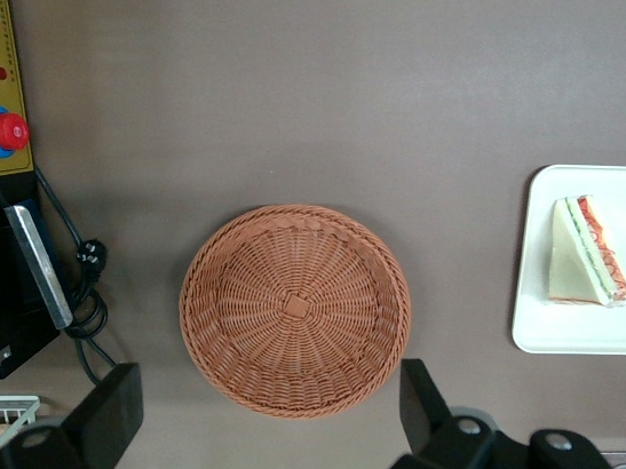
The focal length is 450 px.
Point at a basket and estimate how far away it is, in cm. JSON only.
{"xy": [295, 307], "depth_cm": 60.0}
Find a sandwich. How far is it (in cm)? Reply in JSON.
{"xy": [585, 269], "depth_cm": 53.9}
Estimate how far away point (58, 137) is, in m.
0.565
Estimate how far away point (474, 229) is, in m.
0.594
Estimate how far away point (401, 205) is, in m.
0.586
